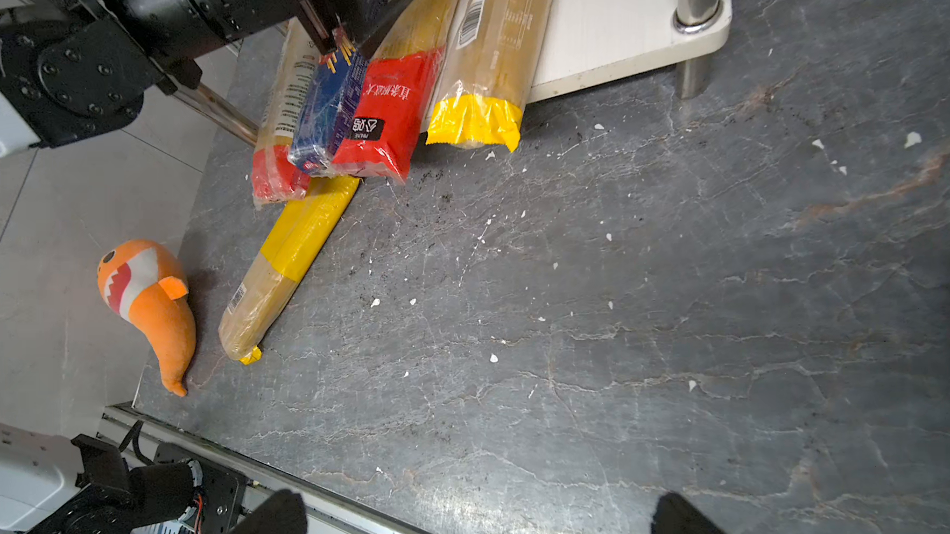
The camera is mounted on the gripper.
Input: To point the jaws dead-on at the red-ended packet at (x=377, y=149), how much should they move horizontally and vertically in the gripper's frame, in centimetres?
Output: 8.6 cm left; 5.5 cm up
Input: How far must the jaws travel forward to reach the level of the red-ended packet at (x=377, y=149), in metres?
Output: 0.280 m
